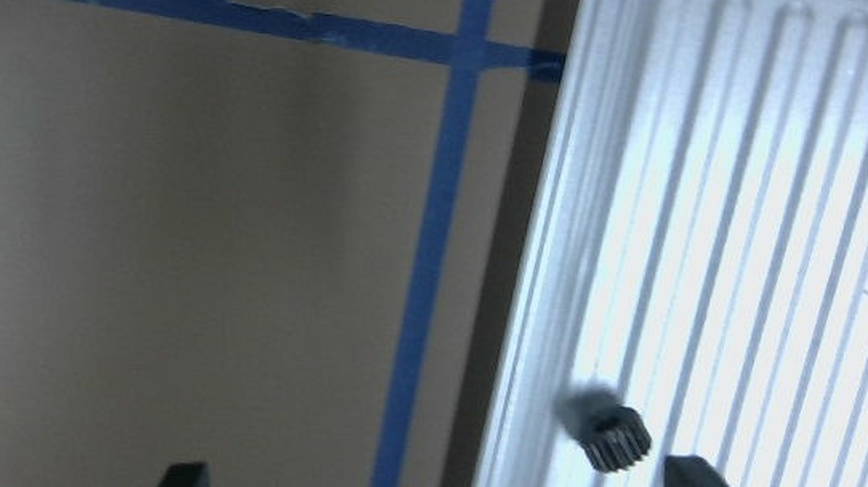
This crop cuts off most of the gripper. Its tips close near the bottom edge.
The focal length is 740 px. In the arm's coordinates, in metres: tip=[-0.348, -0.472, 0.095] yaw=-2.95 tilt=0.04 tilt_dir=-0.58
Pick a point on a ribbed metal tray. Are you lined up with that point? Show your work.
Ribbed metal tray: pixel (702, 279)
Where the gripper would land: (419, 352)
Error right in the picture ~ 0.095 m
Error up in the picture ~ 0.024 m
Picture right, in the arm's axes = (cos(yaw), sin(yaw)) = (cos(-2.95), sin(-2.95)) = (-0.982, -0.190)
Picture up, in the arm's axes = (-sin(yaw), cos(yaw)) = (0.190, -0.982)
Move = error right * picture right + error up * picture up = 0.095 * (-0.982, -0.190) + 0.024 * (0.190, -0.982) = (-0.089, -0.042) m
New position = tip + move = (-0.348, -0.472) + (-0.089, -0.042) = (-0.437, -0.514) m
Distance to move = sqrt((-0.089)**2 + (-0.042)**2) = 0.098 m
Lined up (within 0.02 m)? 0.098 >= 0.02, so no
